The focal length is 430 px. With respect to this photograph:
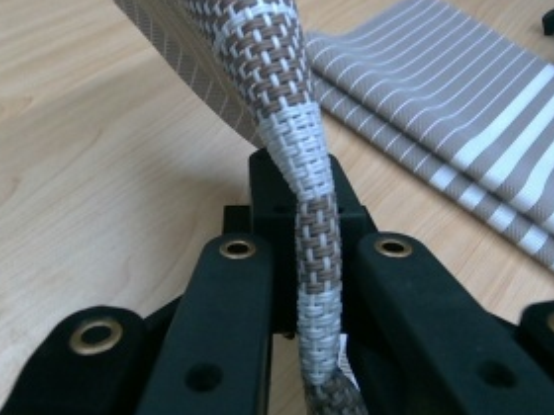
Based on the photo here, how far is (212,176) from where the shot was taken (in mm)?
302

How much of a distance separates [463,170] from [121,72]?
0.912 feet

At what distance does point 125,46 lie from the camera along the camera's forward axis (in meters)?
0.371

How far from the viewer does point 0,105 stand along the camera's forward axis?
0.312 meters

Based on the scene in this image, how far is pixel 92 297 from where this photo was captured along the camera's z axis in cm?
24.1

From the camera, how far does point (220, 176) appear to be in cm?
30.2

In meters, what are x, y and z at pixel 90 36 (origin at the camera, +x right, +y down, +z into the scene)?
(-0.166, -0.152, 0.371)

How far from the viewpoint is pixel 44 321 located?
0.758ft

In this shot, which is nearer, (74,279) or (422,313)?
(422,313)

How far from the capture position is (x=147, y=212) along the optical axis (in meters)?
0.279

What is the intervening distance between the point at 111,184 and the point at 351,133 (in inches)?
7.18

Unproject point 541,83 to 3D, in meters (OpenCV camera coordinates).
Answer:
(0.241, -0.113, 0.395)

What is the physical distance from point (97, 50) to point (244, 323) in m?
0.369

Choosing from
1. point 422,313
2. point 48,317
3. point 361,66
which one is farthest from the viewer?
point 361,66

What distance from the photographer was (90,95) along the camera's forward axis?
1.084 ft

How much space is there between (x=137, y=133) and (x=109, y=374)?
0.284m

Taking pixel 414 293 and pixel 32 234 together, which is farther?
pixel 32 234

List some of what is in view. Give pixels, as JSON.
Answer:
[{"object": "mat", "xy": [258, 48]}]
